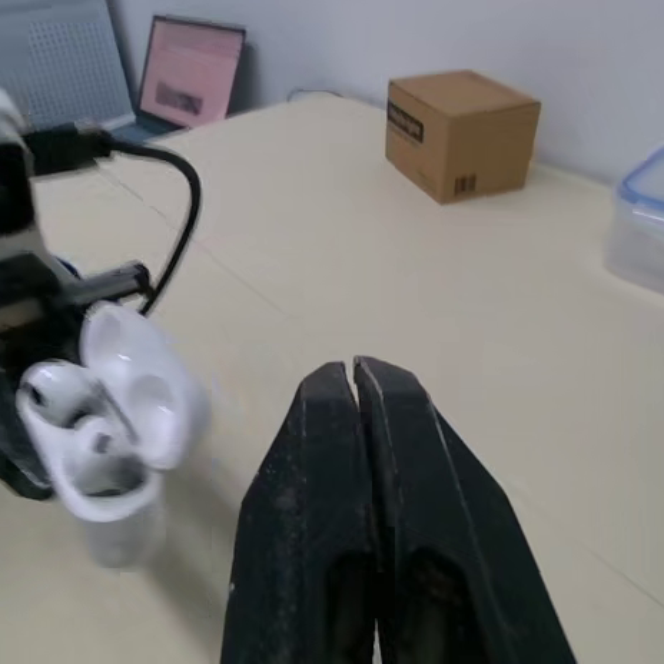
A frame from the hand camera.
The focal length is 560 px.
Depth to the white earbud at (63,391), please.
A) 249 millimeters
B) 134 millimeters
B) 134 millimeters
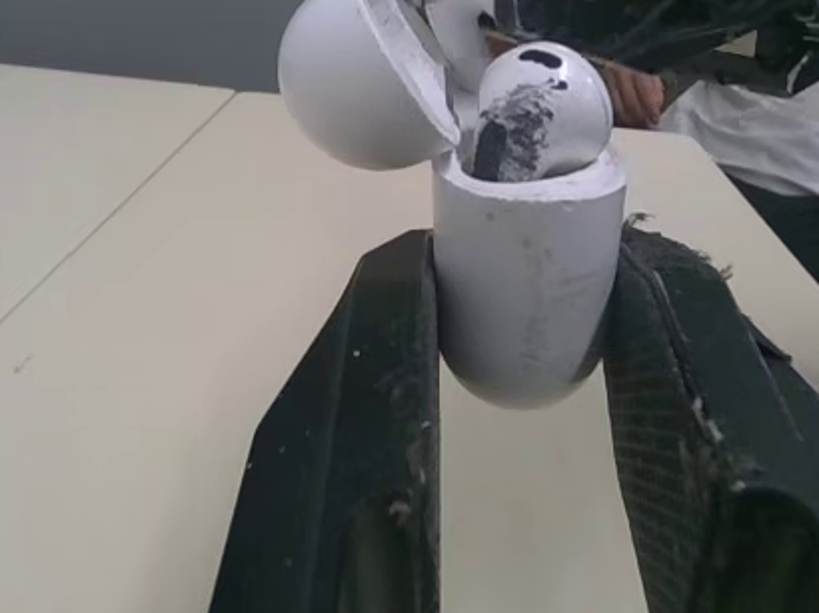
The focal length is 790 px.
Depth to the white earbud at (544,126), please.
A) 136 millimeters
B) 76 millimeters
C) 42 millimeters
B) 76 millimeters
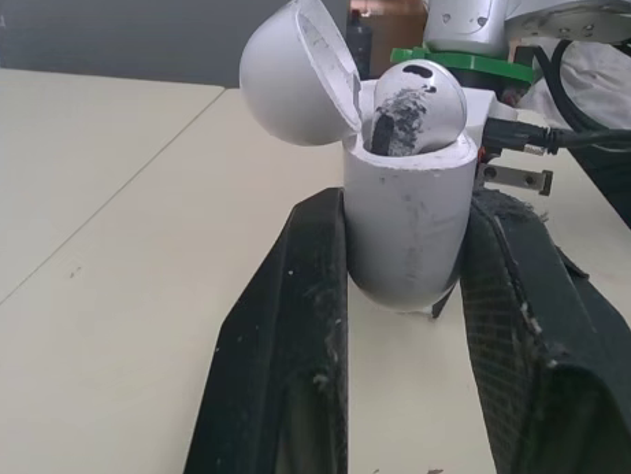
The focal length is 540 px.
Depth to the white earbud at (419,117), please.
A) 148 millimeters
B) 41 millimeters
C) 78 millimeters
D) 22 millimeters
C) 78 millimeters
